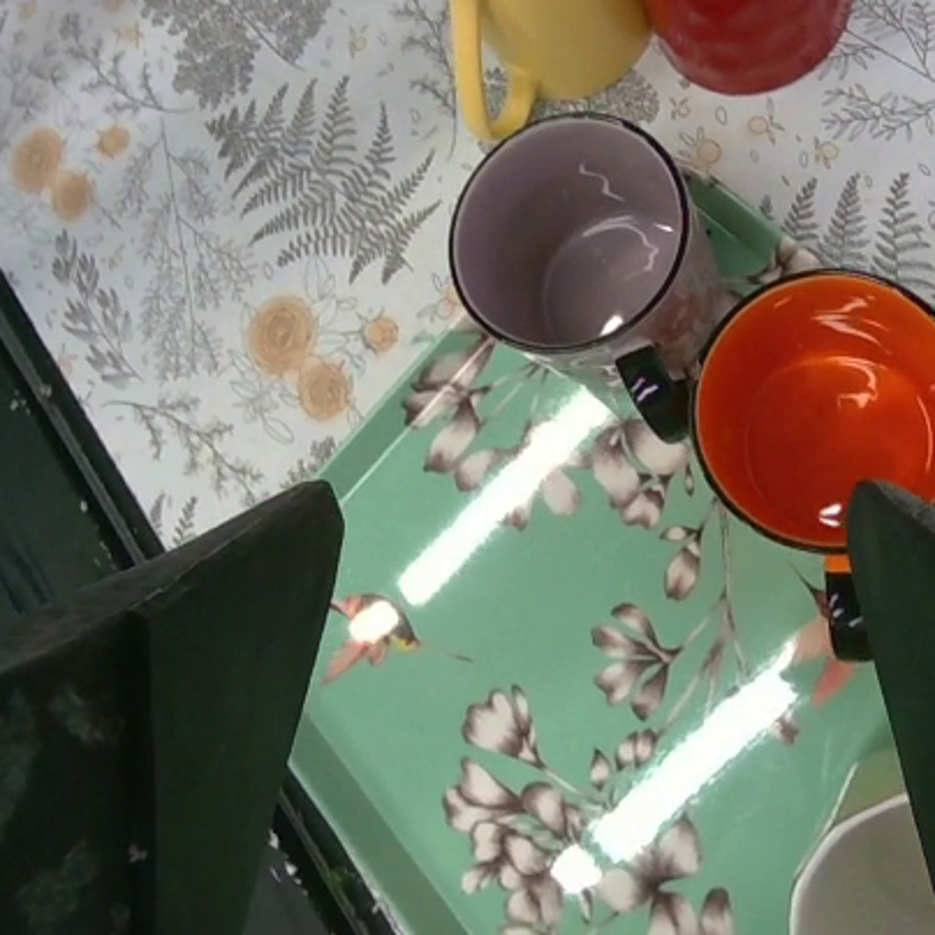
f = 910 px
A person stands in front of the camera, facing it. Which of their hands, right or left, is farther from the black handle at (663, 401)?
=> right
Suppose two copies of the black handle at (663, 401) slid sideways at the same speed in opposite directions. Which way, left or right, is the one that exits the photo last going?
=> left
